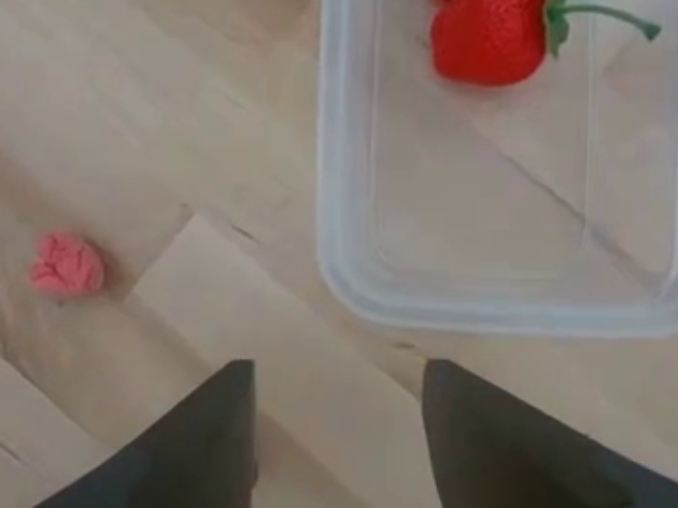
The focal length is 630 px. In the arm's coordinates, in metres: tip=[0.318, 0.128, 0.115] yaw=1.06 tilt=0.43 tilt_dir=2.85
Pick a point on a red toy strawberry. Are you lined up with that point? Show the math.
Red toy strawberry: pixel (495, 28)
Where the gripper would land: (352, 342)
Error right in the image: about 0.048 m
Error up in the image: about 0.106 m
Image right, in the arm's axes = (cos(yaw), sin(yaw)) = (cos(1.06), sin(1.06)) = (0.489, 0.872)
Image up, in the arm's axes = (-sin(yaw), cos(yaw)) = (-0.872, 0.489)
Move = error right * image right + error up * image up = 0.048 * (0.489, 0.872) + 0.106 * (-0.872, 0.489) = (-0.069, 0.094) m
Target = tip + move = (0.318, 0.128) + (-0.069, 0.094) = (0.249, 0.222) m
Distance to move = sqrt((-0.069)^2 + 0.094^2) = 0.117 m
Lined up (within 0.02 m)? 0.117 >= 0.02, so no
